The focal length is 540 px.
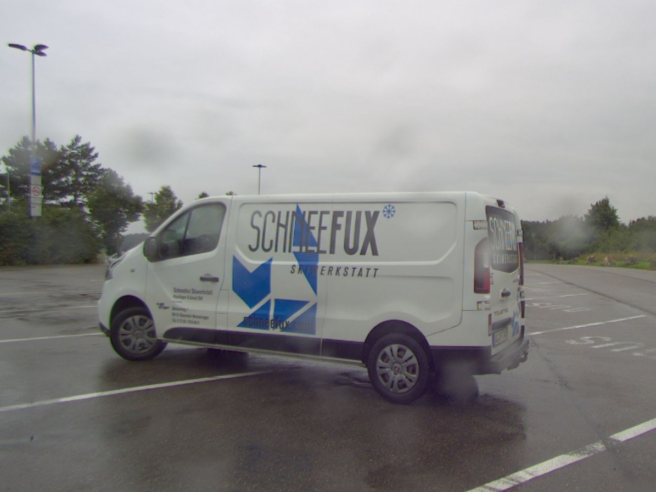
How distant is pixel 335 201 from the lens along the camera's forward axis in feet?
17.9

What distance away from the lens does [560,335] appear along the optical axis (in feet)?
27.4

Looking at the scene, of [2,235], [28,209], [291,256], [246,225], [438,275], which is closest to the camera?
[438,275]

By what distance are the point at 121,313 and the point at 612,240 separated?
70.2 m

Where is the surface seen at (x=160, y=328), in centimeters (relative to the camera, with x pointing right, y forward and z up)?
(-196, 682, -94)

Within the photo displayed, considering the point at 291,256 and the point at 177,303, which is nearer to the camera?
the point at 291,256

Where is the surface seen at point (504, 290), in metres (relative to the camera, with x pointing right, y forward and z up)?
(1.55, 4.59, -0.38)

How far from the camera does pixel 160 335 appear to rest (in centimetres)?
678

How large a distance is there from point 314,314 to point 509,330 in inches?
75.2

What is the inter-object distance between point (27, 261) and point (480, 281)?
92.7ft

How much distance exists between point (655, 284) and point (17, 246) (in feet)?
90.3

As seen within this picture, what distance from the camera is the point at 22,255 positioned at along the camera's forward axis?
2845cm

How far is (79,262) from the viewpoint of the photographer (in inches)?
1257

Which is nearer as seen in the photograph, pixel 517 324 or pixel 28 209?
pixel 517 324

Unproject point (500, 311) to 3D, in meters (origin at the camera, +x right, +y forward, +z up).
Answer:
(1.48, 4.49, -0.54)

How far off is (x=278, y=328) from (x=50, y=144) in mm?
57226

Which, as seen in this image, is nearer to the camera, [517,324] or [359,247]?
[517,324]

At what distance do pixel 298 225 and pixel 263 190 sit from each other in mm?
534

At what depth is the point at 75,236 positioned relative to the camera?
31495mm

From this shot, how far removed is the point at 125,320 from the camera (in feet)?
23.4

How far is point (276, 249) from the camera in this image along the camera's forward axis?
5793 millimetres

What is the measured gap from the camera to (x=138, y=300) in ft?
23.4

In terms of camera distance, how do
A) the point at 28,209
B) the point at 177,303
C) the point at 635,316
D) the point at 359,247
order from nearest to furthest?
the point at 359,247
the point at 177,303
the point at 635,316
the point at 28,209
